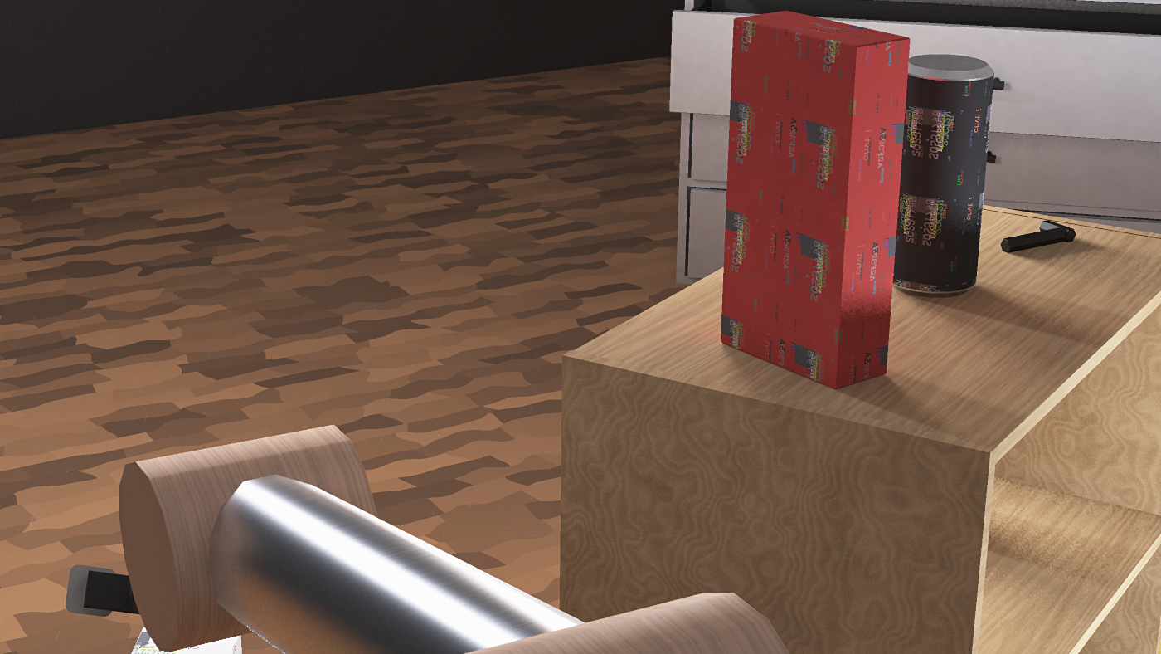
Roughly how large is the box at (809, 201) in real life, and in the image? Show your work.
Real size: about 18.2 cm
Edges: (797, 373), (822, 18)
Size in the image = sqrt((822 - 797)^2 + (373 - 18)^2) = 356 px
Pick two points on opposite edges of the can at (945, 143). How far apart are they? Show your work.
Real size: about 13.9 cm
Edges: (933, 297), (952, 55)
Size in the image = sqrt((952 - 933)^2 + (297 - 55)^2) = 243 px
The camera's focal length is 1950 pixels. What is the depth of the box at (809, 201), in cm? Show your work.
Depth = focal length * real size / size in the image = 1950 * 18.2 / 356 = 99.7 cm
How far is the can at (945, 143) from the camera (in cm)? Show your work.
Depth = focal length * real size / size in the image = 1950 * 13.9 / 243 = 111.5 cm
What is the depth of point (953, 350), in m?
1.051
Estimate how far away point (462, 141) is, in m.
3.792
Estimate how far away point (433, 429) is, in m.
2.430
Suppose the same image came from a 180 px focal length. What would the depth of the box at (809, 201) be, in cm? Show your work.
Depth = focal length * real size / size in the image = 180 * 18.2 / 356 = 9.2 cm
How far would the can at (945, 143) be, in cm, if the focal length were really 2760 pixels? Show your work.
Depth = focal length * real size / size in the image = 2760 * 13.9 / 243 = 157.9 cm
